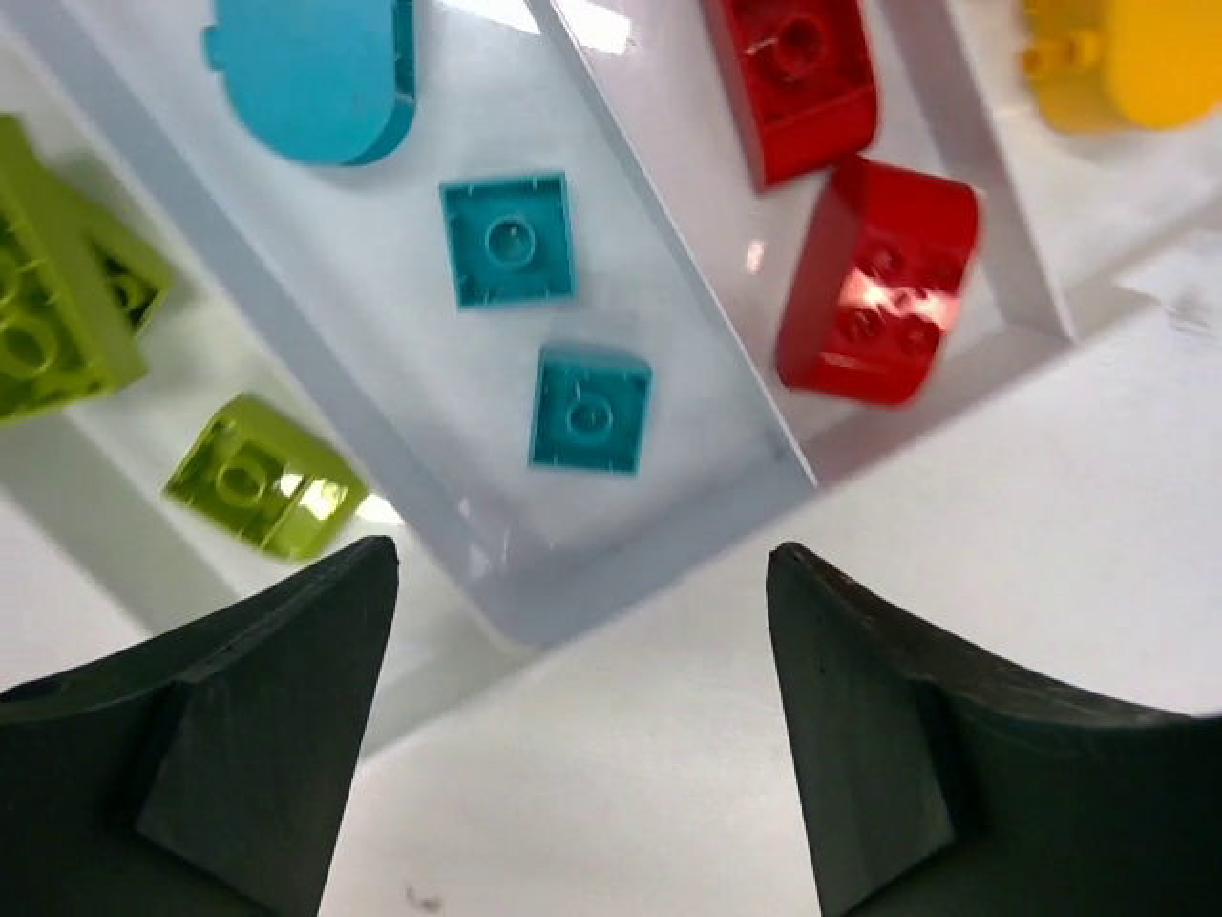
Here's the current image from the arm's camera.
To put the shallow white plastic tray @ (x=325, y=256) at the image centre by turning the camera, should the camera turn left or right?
Left
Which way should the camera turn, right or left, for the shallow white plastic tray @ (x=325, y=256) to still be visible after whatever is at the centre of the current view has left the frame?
Left
